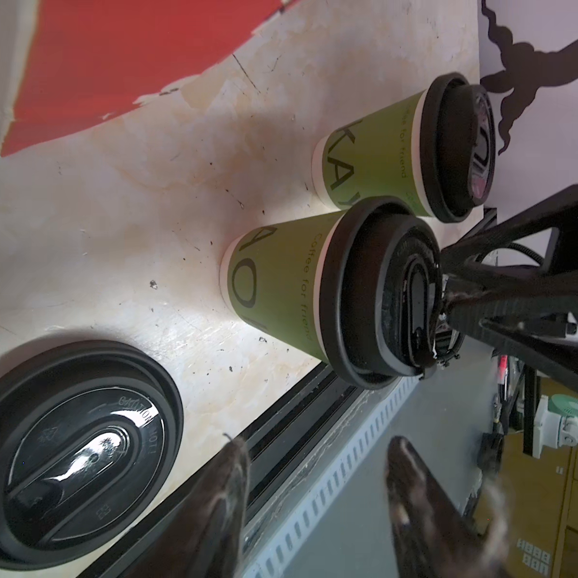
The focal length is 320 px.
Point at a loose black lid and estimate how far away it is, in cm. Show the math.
Position in the image: (64, 455)
Opposite edges: (2, 376), (118, 532)
Apparent span = sqrt((118 - 2)^2 + (532 - 376)^2) = 194 px
Physical span: about 8.2 cm
Distance from the camera = focal length * physical span / apparent span = 320 * 8.2 / 194 = 13.5 cm
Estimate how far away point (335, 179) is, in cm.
25.2
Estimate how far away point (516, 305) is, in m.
0.14
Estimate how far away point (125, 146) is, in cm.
16.8
